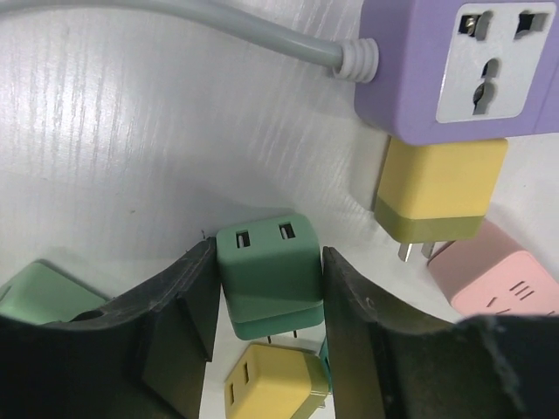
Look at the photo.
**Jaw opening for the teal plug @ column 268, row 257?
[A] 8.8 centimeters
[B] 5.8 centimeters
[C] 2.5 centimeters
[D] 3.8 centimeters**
[D]

